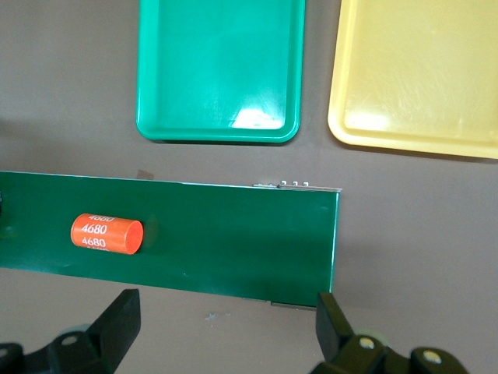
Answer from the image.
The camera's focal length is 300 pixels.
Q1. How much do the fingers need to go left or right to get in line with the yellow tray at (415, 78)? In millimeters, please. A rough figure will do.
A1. Right 246 mm

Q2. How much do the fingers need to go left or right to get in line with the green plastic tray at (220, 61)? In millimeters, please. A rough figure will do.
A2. Left 33 mm

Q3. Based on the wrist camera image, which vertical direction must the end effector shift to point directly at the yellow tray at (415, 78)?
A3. Up

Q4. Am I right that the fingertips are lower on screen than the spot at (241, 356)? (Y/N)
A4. N

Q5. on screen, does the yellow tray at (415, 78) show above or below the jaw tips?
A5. Above

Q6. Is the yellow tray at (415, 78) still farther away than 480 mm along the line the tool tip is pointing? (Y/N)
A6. N

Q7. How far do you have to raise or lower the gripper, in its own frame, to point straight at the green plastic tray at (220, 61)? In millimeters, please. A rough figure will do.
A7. Up 220 mm

